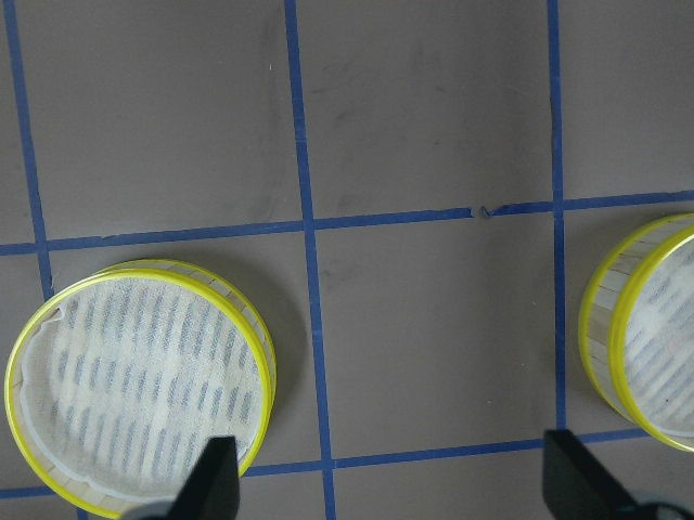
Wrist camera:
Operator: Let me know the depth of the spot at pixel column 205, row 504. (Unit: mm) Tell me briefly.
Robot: About 112 millimetres from the camera.
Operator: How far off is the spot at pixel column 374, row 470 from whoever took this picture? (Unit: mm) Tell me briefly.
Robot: It's roughly 504 millimetres from the lens.
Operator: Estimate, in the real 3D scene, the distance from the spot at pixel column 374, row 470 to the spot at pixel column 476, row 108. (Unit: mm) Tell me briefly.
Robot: It's about 366 millimetres.
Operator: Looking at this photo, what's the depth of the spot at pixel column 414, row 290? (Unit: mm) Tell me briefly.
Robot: About 481 millimetres from the camera.
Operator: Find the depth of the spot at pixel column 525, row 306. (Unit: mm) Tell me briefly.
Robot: It's 490 millimetres away.
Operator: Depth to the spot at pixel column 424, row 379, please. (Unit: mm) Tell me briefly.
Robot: 494 millimetres, roughly.
